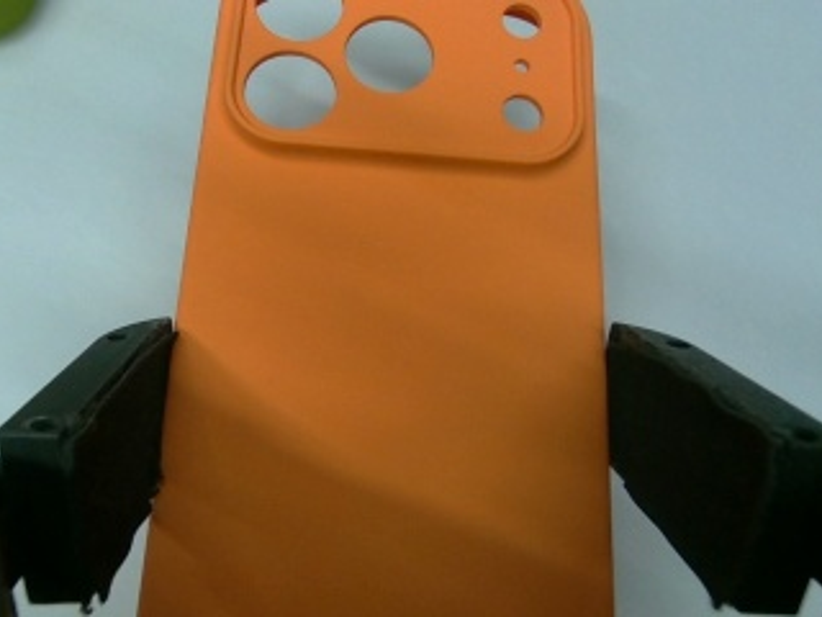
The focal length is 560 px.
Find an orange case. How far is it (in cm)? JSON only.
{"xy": [386, 487], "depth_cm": 8.3}
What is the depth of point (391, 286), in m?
0.089
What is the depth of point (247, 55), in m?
0.095
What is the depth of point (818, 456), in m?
0.057
